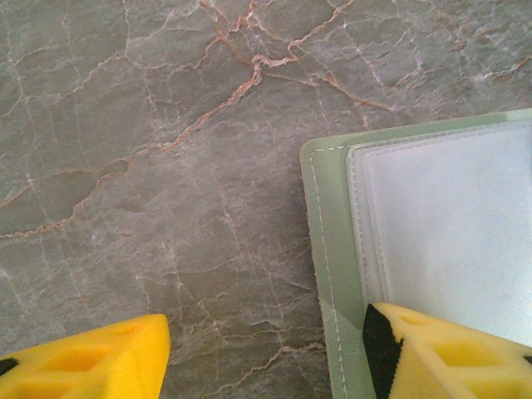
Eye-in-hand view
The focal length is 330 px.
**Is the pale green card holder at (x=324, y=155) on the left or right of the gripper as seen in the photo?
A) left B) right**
B

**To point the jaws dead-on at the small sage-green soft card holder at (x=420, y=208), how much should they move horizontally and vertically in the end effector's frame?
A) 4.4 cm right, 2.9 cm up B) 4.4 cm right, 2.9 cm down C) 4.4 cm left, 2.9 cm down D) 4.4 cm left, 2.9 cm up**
A

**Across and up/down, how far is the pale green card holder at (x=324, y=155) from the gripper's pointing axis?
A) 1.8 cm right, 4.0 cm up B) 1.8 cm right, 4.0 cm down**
A

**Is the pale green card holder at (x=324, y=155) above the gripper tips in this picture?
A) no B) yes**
B

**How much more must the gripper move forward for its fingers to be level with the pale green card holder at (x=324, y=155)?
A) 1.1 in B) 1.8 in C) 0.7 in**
A

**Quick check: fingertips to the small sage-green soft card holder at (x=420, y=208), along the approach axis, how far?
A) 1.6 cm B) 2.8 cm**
A

